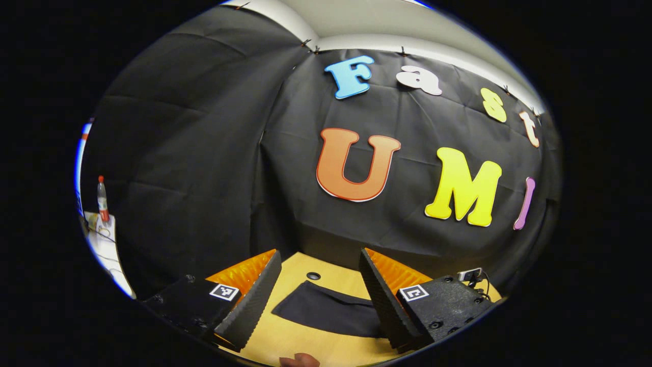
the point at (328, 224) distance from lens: 71.8 cm
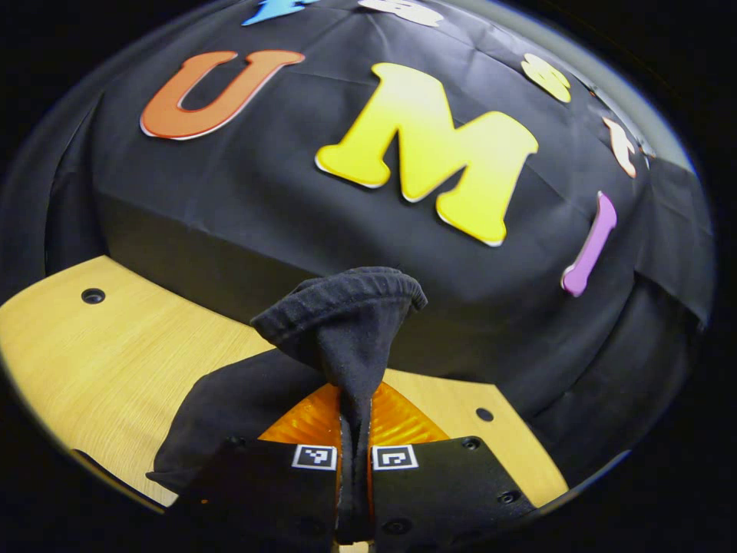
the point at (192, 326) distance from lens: 43.5 cm
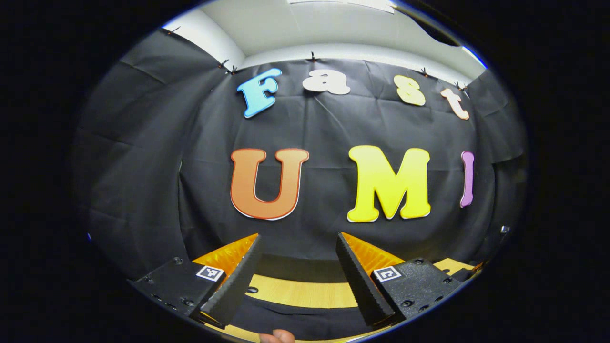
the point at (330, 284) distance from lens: 52.3 cm
